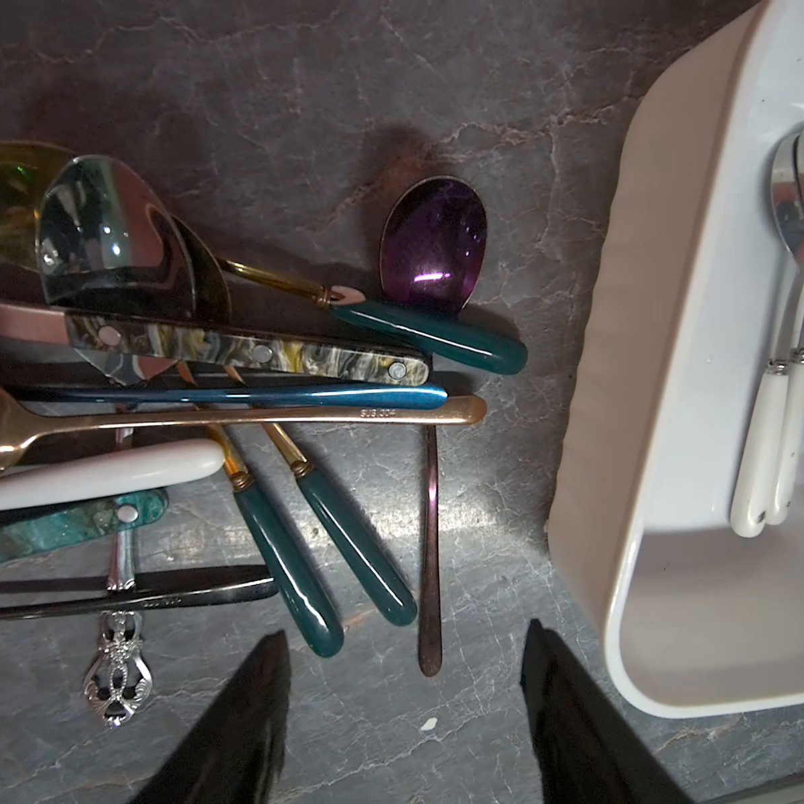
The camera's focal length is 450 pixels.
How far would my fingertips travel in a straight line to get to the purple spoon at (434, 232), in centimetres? Approximately 11.5 centimetres.
